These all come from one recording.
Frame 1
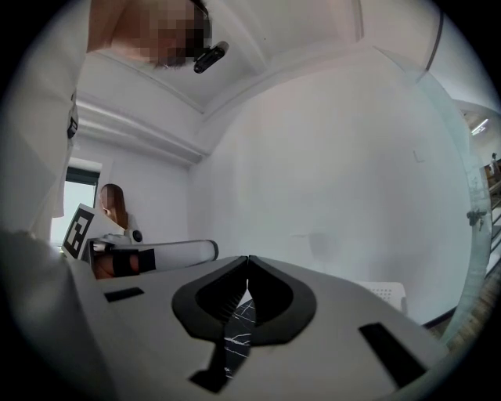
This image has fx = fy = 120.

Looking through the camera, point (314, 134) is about 0.757 meters away.
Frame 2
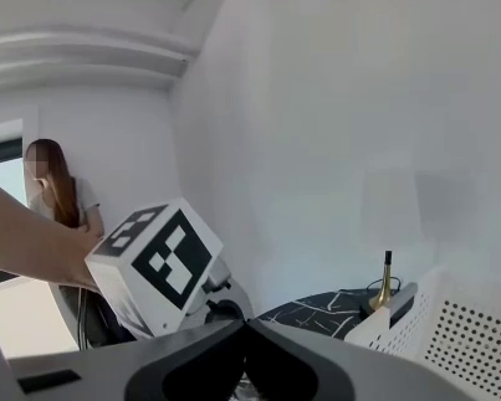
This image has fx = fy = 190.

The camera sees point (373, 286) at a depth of 0.538 meters.
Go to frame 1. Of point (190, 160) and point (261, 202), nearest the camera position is point (261, 202).
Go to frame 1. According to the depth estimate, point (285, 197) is 0.841 meters from the camera.
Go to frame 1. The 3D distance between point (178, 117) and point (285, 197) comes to 1.950 meters.
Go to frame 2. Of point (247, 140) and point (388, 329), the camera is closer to point (388, 329).
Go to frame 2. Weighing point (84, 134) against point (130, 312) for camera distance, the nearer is point (130, 312).
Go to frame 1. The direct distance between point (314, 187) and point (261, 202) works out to 0.406 meters.
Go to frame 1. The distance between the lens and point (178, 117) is 1.452 meters.
